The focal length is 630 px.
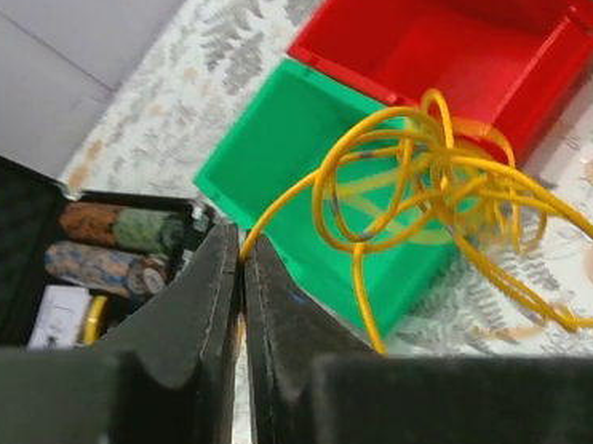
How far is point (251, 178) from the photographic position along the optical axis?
1.615 ft

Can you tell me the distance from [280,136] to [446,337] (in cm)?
19.5

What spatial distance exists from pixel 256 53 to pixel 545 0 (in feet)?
1.006

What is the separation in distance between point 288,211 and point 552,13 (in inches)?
9.34

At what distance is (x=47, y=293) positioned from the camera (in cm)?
62.6

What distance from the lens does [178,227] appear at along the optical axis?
53.5cm

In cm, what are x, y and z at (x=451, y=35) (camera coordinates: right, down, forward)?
(11.9, -14.3, 47.9)

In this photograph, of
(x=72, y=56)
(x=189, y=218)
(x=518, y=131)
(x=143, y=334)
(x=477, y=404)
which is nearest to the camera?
(x=477, y=404)

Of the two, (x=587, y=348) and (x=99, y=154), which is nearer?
(x=587, y=348)

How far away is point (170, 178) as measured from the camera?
628mm

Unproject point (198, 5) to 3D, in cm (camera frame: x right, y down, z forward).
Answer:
(-11.7, -25.9, 72.6)

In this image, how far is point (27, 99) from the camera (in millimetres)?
714

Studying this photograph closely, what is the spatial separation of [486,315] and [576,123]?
0.433 ft

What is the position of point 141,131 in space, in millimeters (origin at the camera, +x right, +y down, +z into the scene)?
(-176, -102, 695)

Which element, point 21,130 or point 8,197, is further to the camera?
point 21,130

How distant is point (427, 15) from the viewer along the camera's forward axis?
49.9cm

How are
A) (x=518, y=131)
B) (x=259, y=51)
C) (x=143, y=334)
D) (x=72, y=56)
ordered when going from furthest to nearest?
(x=72, y=56) → (x=259, y=51) → (x=518, y=131) → (x=143, y=334)

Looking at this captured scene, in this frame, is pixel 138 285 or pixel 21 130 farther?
pixel 21 130

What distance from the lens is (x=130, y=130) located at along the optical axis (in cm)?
71.1

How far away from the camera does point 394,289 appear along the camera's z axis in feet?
1.273

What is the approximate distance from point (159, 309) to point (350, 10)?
41.9 cm

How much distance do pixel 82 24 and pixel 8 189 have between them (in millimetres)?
220

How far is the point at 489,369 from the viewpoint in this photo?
0.115 feet
